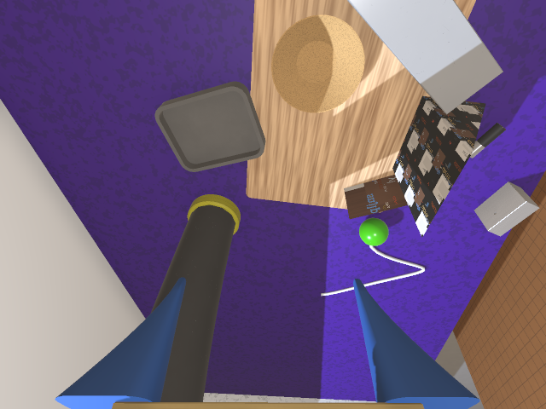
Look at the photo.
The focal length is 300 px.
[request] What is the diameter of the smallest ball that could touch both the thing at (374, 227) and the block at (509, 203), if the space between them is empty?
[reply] 13.7 centimeters
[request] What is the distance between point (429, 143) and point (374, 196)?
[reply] 11.2 centimeters
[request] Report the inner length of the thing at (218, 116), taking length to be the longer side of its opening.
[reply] 12.0 centimeters
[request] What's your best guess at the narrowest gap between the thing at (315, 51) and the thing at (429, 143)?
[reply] 8.9 centimeters
